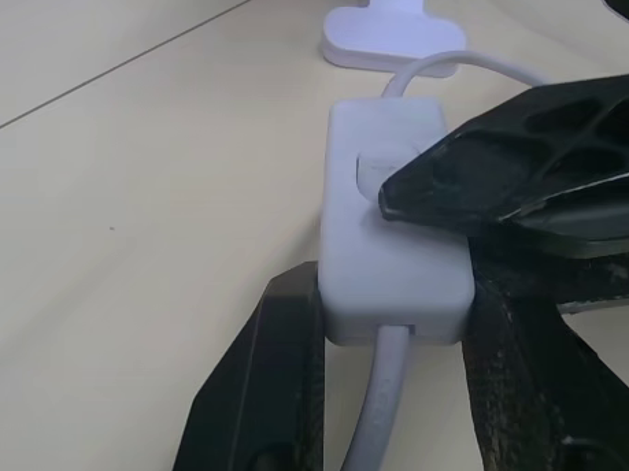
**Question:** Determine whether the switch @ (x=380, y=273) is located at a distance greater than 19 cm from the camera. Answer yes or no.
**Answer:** no

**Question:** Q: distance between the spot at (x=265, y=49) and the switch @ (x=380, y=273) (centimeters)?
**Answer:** 22.8

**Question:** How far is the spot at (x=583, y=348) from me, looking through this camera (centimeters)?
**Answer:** 6.5

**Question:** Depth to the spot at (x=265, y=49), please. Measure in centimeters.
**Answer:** 28.2

